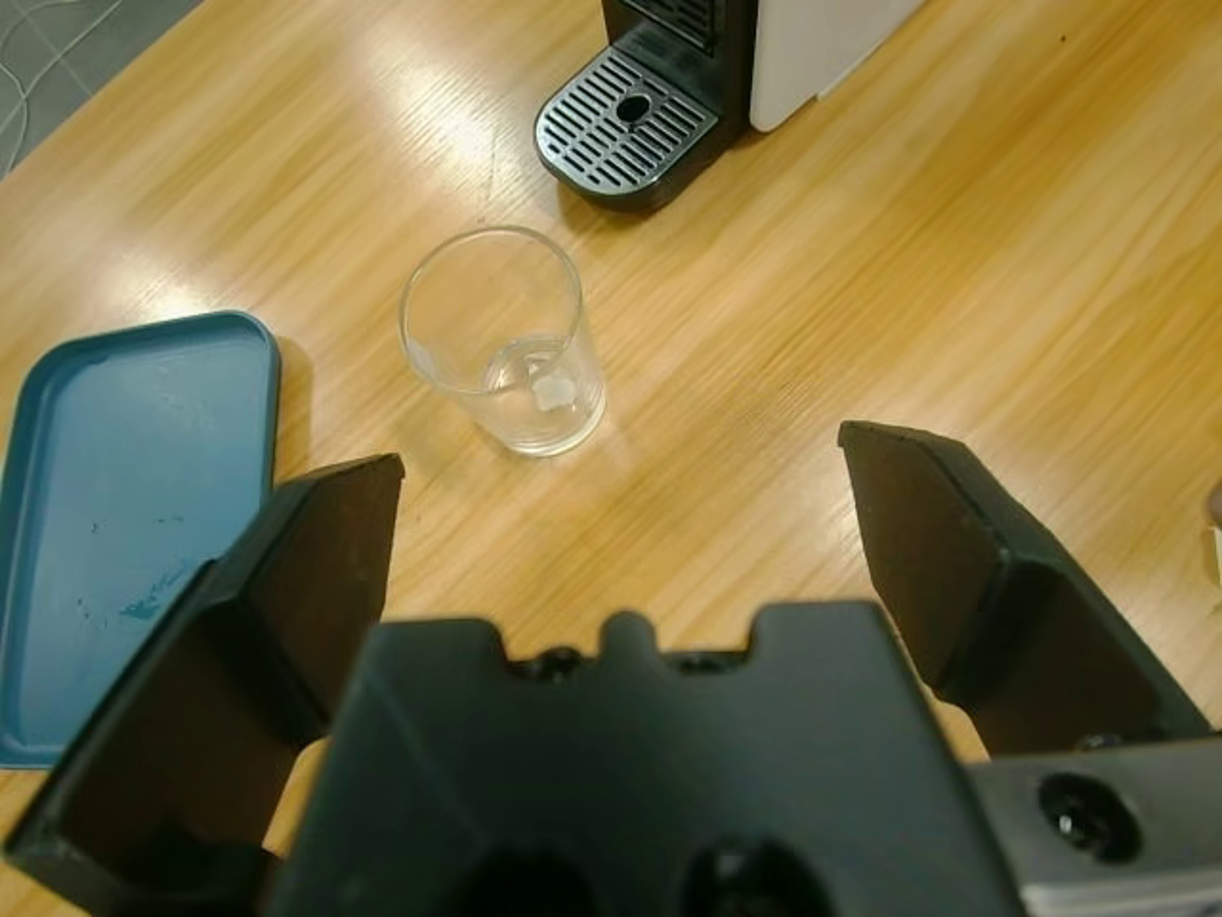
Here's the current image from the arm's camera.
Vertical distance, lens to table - 0.27 m
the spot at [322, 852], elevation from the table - 0.22 m
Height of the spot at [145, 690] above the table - 0.21 m
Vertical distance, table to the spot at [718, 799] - 0.22 m
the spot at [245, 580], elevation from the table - 0.20 m
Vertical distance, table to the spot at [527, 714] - 0.22 m
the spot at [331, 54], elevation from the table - 0.00 m
